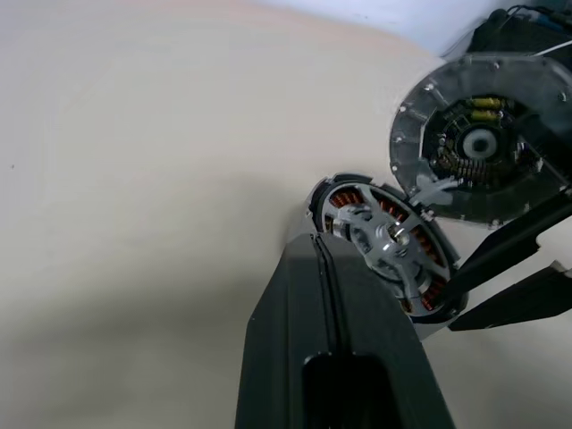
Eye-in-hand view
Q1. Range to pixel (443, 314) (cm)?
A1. 16.5

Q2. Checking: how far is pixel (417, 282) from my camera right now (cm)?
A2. 17.7

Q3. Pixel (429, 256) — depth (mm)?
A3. 184

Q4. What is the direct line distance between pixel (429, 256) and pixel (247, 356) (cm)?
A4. 14.7

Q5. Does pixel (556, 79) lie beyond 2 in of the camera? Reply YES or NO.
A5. YES

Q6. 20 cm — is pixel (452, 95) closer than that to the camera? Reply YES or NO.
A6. YES

